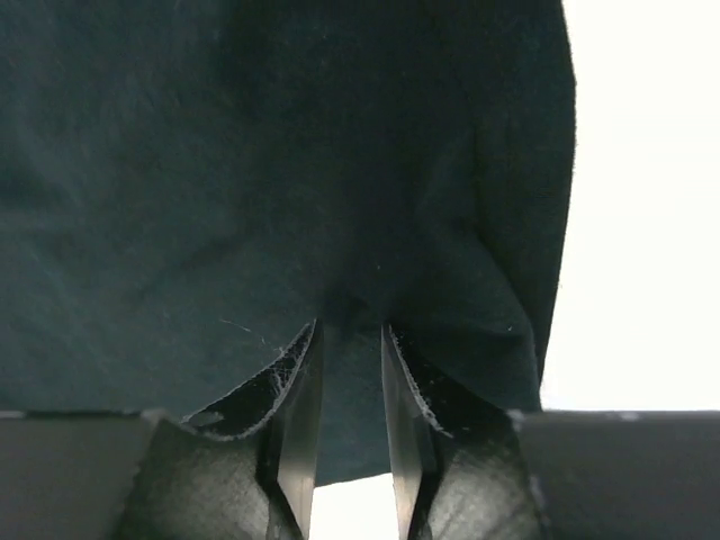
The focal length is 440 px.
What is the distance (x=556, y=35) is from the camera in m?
0.092

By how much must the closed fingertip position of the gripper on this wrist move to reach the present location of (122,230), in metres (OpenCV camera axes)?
(-0.088, -0.036, 0.018)

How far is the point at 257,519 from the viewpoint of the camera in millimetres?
63

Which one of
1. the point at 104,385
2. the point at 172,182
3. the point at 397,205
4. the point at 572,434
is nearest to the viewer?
the point at 572,434

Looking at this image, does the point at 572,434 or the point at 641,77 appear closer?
the point at 572,434

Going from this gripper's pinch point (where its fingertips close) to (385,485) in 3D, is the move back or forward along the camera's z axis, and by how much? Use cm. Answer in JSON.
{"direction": "forward", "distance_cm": 5.9}

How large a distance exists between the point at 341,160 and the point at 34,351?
22.3 centimetres

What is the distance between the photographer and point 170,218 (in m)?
0.156

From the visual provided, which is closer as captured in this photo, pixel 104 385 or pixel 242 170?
pixel 242 170

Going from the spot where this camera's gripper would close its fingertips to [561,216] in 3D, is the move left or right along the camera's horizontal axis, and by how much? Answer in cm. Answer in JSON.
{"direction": "right", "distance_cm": 5.4}

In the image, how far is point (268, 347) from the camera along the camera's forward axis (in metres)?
0.176

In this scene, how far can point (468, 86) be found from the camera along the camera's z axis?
0.338 feet

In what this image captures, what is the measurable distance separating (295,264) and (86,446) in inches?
4.58

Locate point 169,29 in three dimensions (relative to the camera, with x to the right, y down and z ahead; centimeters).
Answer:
(-5.1, -6.5, 11.7)

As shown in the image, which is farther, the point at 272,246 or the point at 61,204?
the point at 61,204

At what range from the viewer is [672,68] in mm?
88

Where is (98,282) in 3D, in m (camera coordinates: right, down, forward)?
(-0.113, 0.005, 0.190)

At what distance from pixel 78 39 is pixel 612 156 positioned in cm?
15.1

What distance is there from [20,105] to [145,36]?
0.062 meters

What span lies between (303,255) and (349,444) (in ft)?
0.322

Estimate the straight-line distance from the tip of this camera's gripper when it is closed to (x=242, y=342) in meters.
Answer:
0.056

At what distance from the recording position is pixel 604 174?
10.3 centimetres

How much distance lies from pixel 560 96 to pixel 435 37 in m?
0.031

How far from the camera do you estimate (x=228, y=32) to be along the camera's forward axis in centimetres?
11.1

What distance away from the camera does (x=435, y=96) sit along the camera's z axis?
106 millimetres

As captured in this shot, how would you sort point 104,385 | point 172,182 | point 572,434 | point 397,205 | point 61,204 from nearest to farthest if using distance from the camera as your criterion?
point 572,434, point 397,205, point 172,182, point 61,204, point 104,385

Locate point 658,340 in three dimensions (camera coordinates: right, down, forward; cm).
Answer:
(8.4, 1.9, 12.2)
